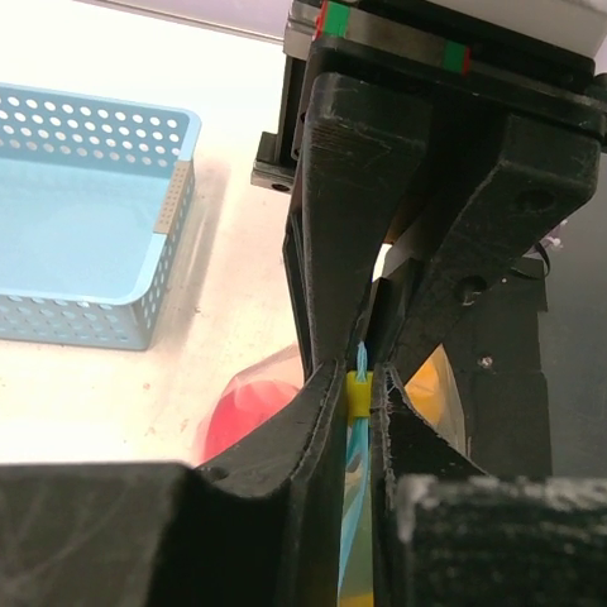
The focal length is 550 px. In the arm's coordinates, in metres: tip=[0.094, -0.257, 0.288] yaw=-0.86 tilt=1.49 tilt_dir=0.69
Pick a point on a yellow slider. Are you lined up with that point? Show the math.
Yellow slider: pixel (358, 393)
Spot straight below the gripper: (300, 559)
Gap right in the image ≈ -0.001 m
Gap up in the image ≈ -0.009 m, after correcting for the viewing angle (in raw pixels, the point is above the landing spot)
Image right, in the arm's axes = (cos(yaw), sin(yaw)) = (cos(-0.86), sin(-0.86)) = (0.652, -0.758)
Image up, in the arm's axes = (-sin(yaw), cos(yaw)) = (0.758, 0.652)
Move = gap right × image right + gap up × image up = -0.001 × (0.652, -0.758) + (-0.009) × (0.758, 0.652) = (-0.007, -0.005) m
Goal = tip + move = (0.094, -0.257) + (-0.007, -0.005) = (0.087, -0.262) m
Length of the move = √((-0.007)² + (-0.005)²) = 0.009 m
Lined up (within 0.02 m)? 0.009 < 0.02, so yes
